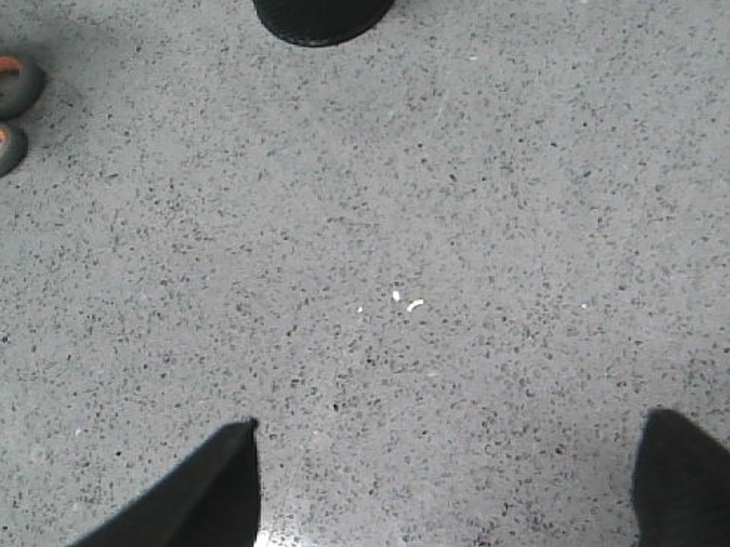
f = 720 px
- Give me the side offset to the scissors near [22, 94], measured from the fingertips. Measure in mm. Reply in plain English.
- Lining my fingers up with the scissors near [22, 94] takes a sideways move of 230 mm left.
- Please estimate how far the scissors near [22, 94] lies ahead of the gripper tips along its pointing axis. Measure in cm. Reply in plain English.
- The remaining forward travel before the fingers are even with the scissors near [22, 94] is 31.2 cm.
